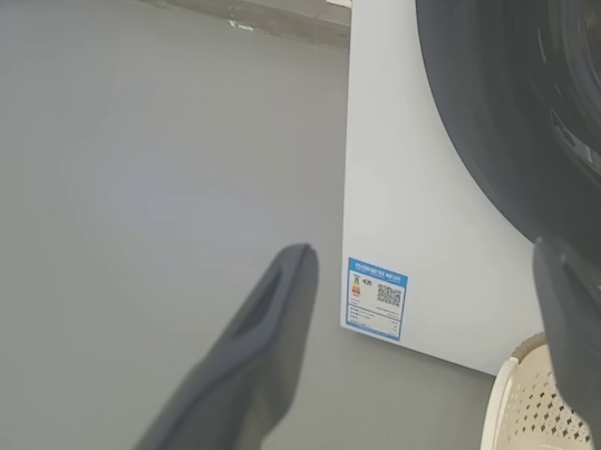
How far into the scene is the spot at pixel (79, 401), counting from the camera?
Approx. 62.1 cm.
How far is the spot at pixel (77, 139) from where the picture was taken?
Approx. 98.8 cm.
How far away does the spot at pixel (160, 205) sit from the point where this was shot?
Approx. 85.0 cm.
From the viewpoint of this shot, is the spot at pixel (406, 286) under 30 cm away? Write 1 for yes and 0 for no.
0
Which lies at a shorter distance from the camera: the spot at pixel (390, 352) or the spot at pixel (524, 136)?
The spot at pixel (524, 136).
